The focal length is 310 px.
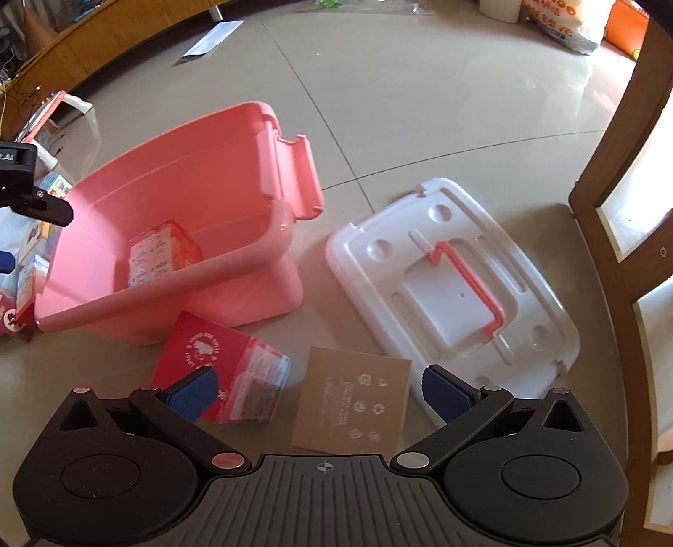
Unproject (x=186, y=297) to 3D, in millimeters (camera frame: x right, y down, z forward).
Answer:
(-103, 2, 230)

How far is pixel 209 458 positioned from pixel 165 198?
0.359 metres

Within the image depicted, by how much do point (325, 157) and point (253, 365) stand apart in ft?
1.043

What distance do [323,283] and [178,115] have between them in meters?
0.529

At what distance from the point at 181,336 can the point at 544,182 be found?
19.28 inches

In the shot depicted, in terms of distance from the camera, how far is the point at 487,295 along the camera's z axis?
0.849 feet

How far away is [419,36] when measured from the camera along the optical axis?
0.555m

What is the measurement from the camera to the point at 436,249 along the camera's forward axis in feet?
0.992

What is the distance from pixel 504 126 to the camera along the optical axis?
0.399 meters

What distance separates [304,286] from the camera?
352 mm

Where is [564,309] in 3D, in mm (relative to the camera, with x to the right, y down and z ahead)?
(268, 15, 269)

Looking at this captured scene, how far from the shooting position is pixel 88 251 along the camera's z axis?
11.93 inches

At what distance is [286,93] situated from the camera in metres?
0.509

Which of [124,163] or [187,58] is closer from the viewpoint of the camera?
[124,163]

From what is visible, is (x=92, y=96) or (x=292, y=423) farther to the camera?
(x=92, y=96)

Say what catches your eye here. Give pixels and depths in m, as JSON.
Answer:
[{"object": "red box", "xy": [223, 366], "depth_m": 0.215}, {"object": "brown cardboard box", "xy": [353, 399], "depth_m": 0.194}, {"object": "bin", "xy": [278, 227], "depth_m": 0.195}]

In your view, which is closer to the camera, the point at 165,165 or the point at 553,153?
the point at 165,165

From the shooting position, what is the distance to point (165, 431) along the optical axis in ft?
0.204
